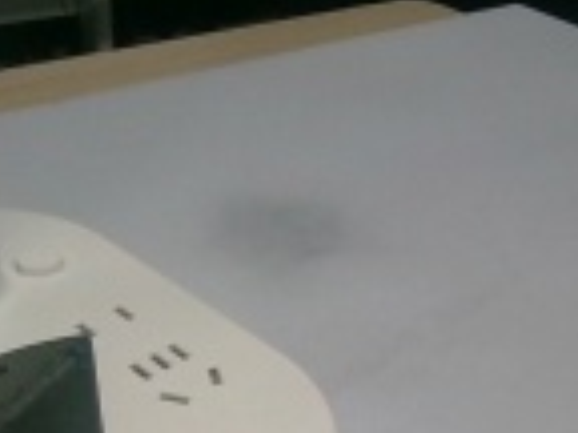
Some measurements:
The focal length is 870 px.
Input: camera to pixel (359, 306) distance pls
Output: 12.6 in
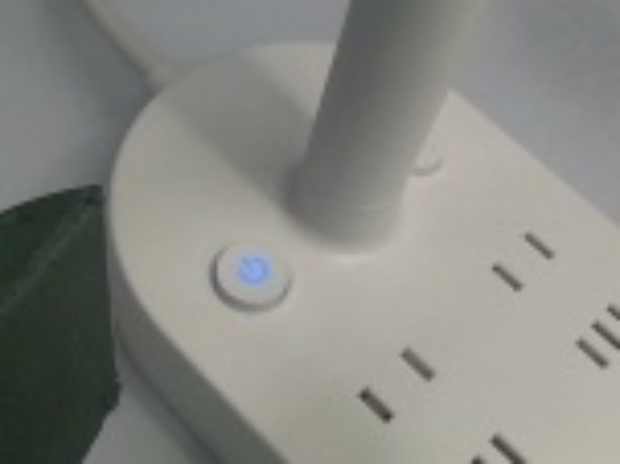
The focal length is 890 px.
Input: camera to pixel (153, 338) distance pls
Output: 7.1 in
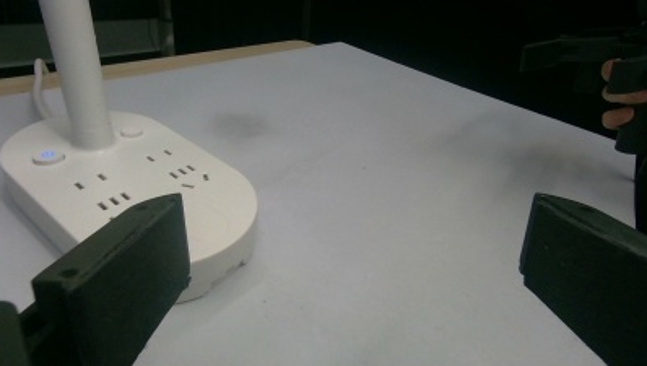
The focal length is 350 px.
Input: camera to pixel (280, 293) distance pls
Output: 7.9 in
